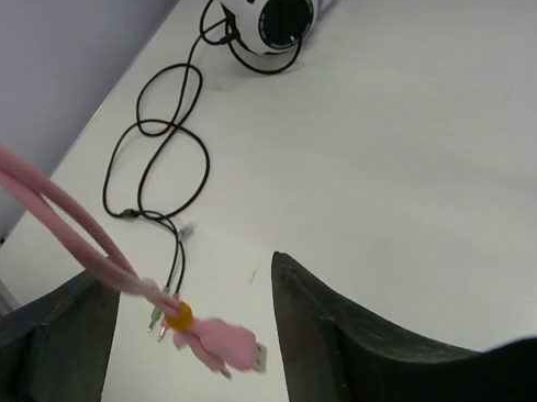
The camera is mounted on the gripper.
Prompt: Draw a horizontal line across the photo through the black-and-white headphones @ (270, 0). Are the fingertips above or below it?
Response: The fingertips appear below the black-and-white headphones @ (270, 0) in the photo.

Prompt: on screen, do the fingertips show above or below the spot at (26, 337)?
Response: In the photo, the fingertips are above the spot at (26, 337).

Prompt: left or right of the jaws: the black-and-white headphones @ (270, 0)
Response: It's right for the black-and-white headphones @ (270, 0).

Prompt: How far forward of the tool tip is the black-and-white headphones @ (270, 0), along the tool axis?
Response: Roughly 38.0 cm.

